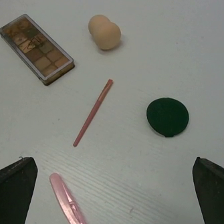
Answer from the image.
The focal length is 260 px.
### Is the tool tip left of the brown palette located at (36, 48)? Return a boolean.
false

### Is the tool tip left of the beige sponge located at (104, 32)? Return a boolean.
false

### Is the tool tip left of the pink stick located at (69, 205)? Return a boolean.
false

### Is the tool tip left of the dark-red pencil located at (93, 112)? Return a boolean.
false

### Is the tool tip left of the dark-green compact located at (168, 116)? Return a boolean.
true

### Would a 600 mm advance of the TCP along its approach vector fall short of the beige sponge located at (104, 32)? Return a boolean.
false

